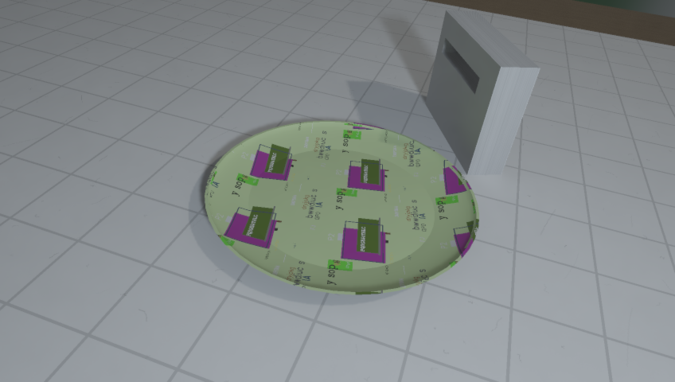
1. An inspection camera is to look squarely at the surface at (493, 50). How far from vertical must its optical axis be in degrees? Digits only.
0
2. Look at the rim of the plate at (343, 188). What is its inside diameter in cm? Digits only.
18.6
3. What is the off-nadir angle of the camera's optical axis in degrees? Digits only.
52
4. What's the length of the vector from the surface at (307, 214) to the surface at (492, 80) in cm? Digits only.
16.4
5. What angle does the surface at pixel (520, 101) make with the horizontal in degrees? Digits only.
90
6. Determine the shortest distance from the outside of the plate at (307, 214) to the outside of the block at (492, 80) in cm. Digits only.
1.8
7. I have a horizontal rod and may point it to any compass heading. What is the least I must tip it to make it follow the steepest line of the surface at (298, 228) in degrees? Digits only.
0
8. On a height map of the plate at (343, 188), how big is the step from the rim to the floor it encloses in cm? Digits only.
1.1
